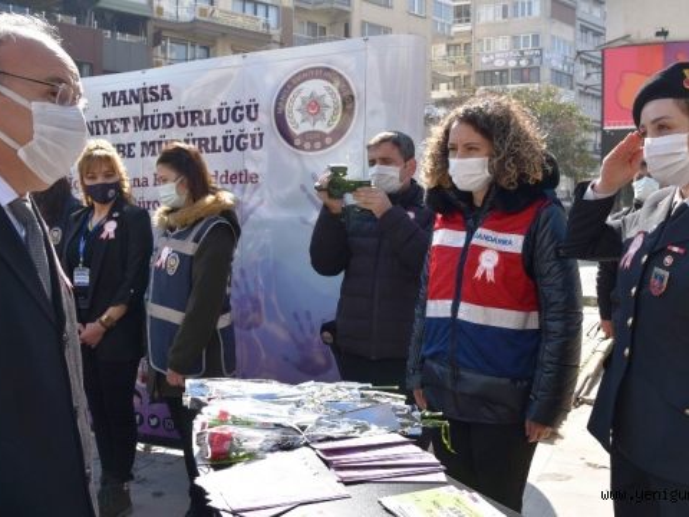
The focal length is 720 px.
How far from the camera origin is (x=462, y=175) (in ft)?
8.96

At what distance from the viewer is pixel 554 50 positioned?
189 ft

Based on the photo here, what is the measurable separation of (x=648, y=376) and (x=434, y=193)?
42.5 inches

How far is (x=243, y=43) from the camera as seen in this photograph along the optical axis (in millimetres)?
36343

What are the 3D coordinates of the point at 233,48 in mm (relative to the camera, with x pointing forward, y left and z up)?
(36395, 5621, 10620)

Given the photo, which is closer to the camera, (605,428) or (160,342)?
(605,428)

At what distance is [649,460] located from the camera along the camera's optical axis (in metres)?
2.15

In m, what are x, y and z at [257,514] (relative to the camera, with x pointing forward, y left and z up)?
(1.53, 0.18, -0.54)

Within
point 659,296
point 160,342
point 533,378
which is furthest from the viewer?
point 160,342

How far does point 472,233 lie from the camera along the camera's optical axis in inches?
106

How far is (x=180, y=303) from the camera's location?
12.2 feet

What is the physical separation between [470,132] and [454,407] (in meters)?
1.02

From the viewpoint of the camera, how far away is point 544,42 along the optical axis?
5651 centimetres

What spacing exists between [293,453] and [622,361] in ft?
3.60

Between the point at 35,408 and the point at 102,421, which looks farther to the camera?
the point at 102,421

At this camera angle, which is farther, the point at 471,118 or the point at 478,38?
the point at 478,38

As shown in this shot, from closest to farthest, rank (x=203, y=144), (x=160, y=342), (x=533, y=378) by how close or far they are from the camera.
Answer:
(x=533, y=378), (x=160, y=342), (x=203, y=144)

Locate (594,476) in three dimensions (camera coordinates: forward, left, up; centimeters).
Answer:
(445, -153, -133)

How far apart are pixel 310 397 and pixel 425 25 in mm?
46173

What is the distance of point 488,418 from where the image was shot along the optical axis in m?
2.56

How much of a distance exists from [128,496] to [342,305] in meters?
1.66

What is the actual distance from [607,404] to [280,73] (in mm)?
2856

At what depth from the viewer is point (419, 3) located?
1765 inches
